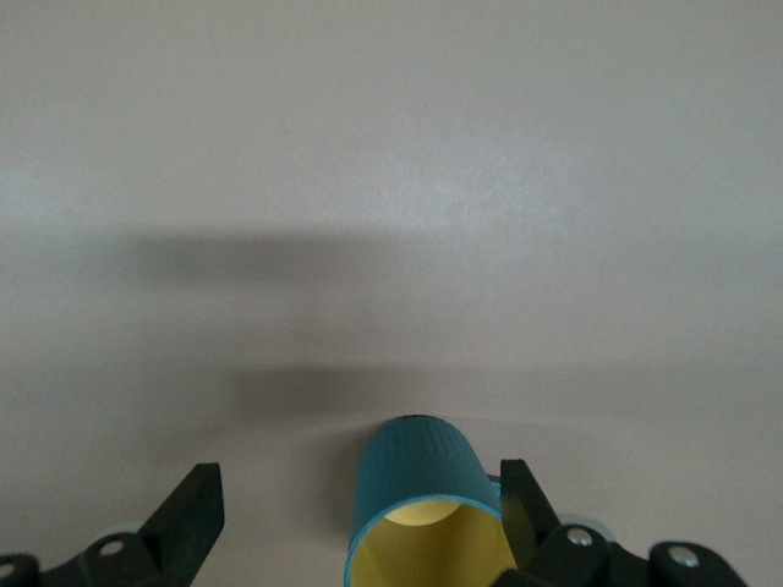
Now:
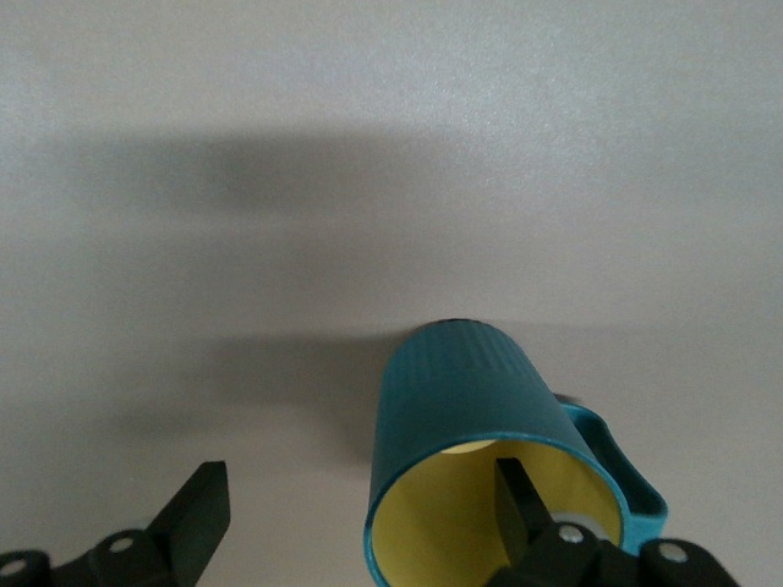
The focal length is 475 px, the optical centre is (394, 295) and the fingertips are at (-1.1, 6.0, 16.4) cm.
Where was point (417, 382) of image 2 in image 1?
[385, 457]
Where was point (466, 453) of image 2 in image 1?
[424, 523]
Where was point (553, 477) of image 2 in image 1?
[487, 545]
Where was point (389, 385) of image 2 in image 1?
[364, 462]
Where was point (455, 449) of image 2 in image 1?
[413, 511]
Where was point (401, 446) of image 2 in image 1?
[373, 503]
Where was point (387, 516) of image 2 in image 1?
[361, 565]
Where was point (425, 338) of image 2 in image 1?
[392, 427]
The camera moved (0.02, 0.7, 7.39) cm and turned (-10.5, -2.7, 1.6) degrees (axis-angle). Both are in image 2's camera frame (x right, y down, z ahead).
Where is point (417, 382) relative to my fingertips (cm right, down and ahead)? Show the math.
In image 1: (385, 457)
Lens distortion: small, but the point shifts too little to triangulate reliably
Estimated depth ≈ 17.7 cm
Right of the camera = (x - centre x) · depth / focal length = (417 - 394) · 17.7 / 475 = 0.9 cm
Down from the camera = (y - centre y) · depth / focal length = (382 - 295) · 17.7 / 475 = 3.2 cm
Offset = (right, down, depth) - fingertips = (0.9, 3.2, 17.7) - (-1.1, 6.0, 16.4) = (2.0, -2.8, 1.3) cm
Would closing now pinch that exact spot? no
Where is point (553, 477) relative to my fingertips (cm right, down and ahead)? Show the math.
In image 1: (487, 545)
Lens distortion: small
Corrected for the turn = (487, 545) rotated by (10.5, 2.7, -1.6) degrees = (508, 442)
Disparity in x = 508 - 553 = -45 px
Pixels from centre = 508 - 394 = 114 px
Depth = (focal length · move right - pixels from centre · move ahead) / disparity = (475 · 0.02 - 114 · 7.39) / (-45) = (9.5 - 842.46) / (-45) = -832.96 / (-45) = 18.5 cm
Right of the camera = (x - centre x) · depth / focal length = (553 - 394) · 18.5 / 475 = 6.2 cm
Down from the camera = (y - centre y) · depth / focal length = (477 - 295) · 18.5 / 475 = 7.1 cm
Offset = (right, down, depth) - fingertips = (6.2, 7.1, 18.5) - (-1.1, 6.0, 16.4) = (7.3, 1.1, 2.1) cm
Would closing now pinch that exact spot? no
